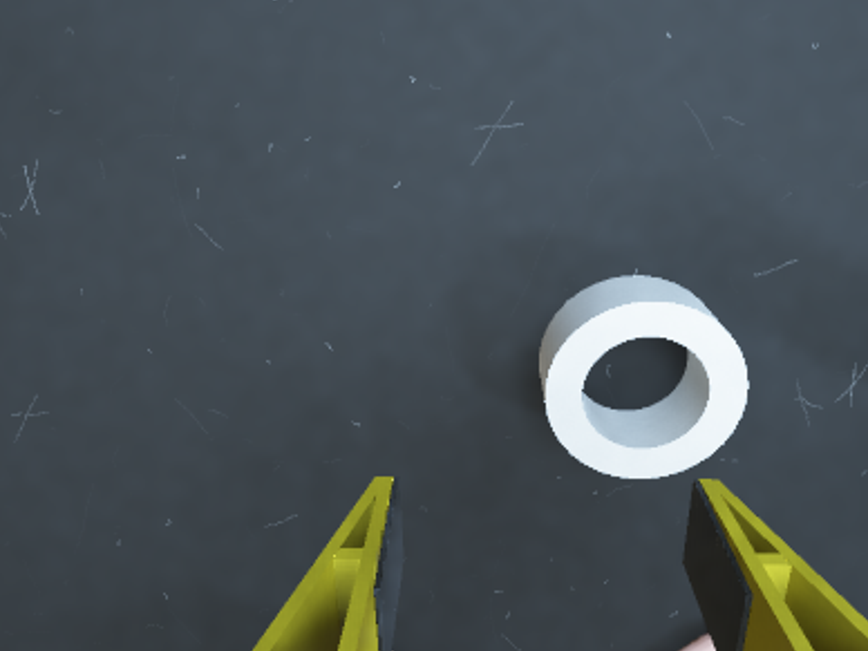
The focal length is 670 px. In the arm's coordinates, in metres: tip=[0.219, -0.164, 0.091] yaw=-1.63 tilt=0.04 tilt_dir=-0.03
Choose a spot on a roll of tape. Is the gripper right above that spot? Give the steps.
Roll of tape: pixel (661, 423)
Going straight down, the gripper lands at: (516, 323)
Gap right in the image ~ 0.040 m
Gap up in the image ~ -0.026 m
Image right, in the arm's axes = (cos(yaw), sin(yaw)) = (cos(-1.63), sin(-1.63)) = (-0.059, -0.998)
Image up, in the arm's axes = (-sin(yaw), cos(yaw)) = (0.998, -0.059)
Move = gap right * image right + gap up * image up = 0.040 * (-0.059, -0.998) + (-0.026) * (0.998, -0.059) = (-0.028, -0.038) m
Goal = tip + move = (0.219, -0.164) + (-0.028, -0.038) = (0.191, -0.202) m
Length of the move = sqrt((-0.028)**2 + (-0.038)**2) = 0.047 m
Lined up (within 0.02 m)? 0.047 >= 0.02, so no
